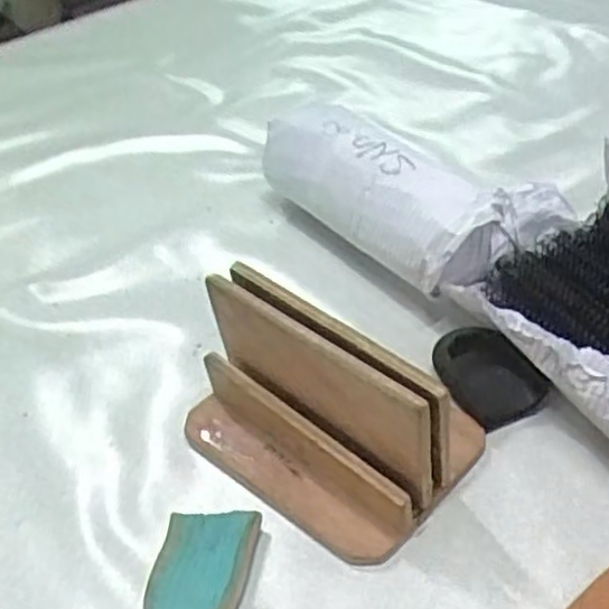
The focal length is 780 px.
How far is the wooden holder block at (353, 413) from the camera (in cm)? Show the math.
Edge pixels: (205, 280), (466, 475)
Real size ≈ 23.2 cm
Size in the image = √((466 − 205)² + (475 − 280)²) = 326 px
Depth = focal length × real size / size in the image = 780 × 23.2 / 326 = 55.5 cm
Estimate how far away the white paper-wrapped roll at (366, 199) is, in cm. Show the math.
Edge pixels: (268, 123), (459, 249)
Real size ≈ 21.1 cm
Size in the image = √((459 − 268)² + (249 − 123)²) = 229 px
Depth = focal length × real size / size in the image = 780 × 21.1 / 229 = 71.9 cm
